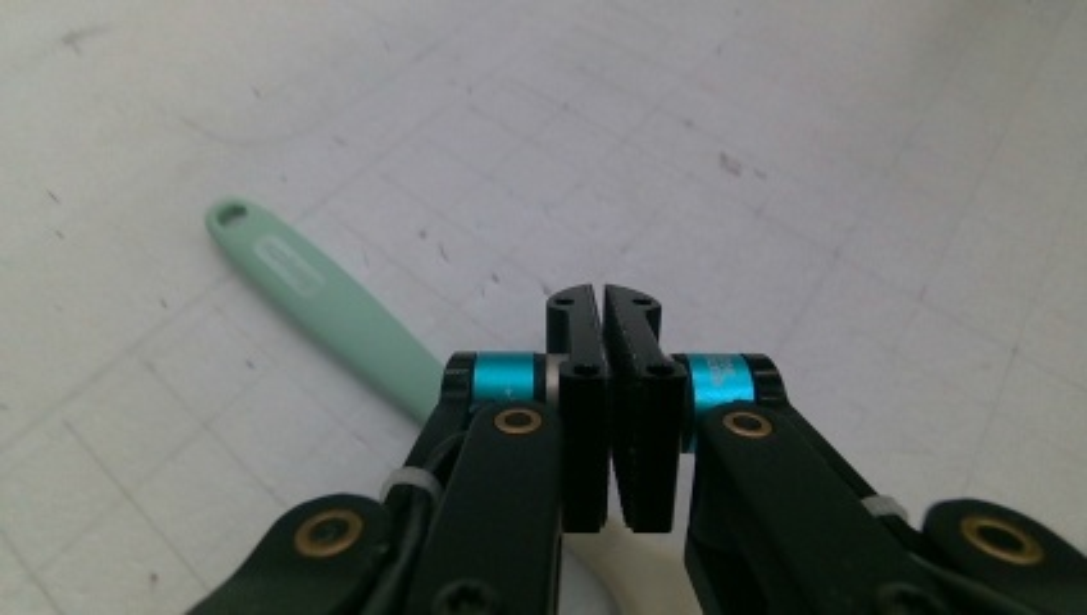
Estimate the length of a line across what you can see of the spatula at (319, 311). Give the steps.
Actual size ≈ 1.9 cm
Edge pixels: (302, 332), (349, 278)
Apparent size = √((349 - 302)² + (332 - 278)²) = 72 px
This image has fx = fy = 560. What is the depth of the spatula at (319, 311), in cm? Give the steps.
Distance from the camera = focal length · actual size / apparent size = 560 · 1.9 / 72 = 14.8 cm
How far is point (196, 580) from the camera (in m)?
0.11
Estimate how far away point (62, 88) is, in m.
0.19
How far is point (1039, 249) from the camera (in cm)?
15.9
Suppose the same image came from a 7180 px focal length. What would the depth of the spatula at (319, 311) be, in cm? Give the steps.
Distance from the camera = focal length · actual size / apparent size = 7180 · 1.9 / 72 = 189.5 cm
